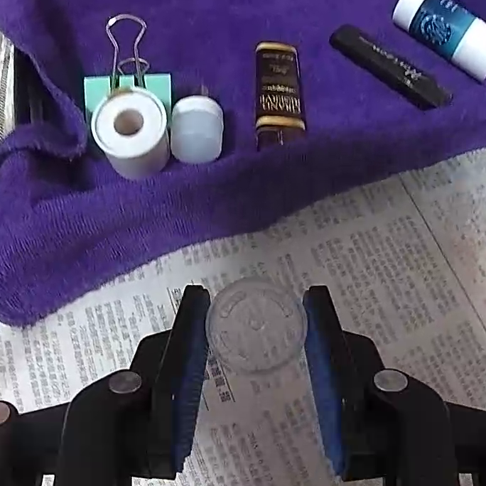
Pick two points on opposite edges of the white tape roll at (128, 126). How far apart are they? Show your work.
Real span ≈ 2.8 cm
Opposite edges: (105, 154), (166, 112)
Apparent span = √((166 - 105)² + (154 - 112)²) = 74 px
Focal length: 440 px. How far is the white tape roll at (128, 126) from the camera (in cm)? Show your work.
Depth = focal length · real span / apparent span = 440 · 2.8 / 74 = 16.6 cm
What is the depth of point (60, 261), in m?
0.145
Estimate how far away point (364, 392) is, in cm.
7.8
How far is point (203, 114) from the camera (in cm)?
18.2
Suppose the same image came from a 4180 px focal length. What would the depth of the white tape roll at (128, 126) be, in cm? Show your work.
Depth = focal length · real span / apparent span = 4180 · 2.8 / 74 = 158.2 cm
